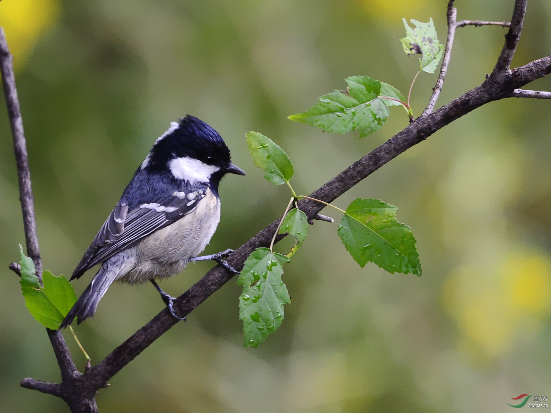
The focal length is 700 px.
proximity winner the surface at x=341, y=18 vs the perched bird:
The perched bird
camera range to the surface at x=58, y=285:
8 inches
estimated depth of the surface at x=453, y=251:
13 inches
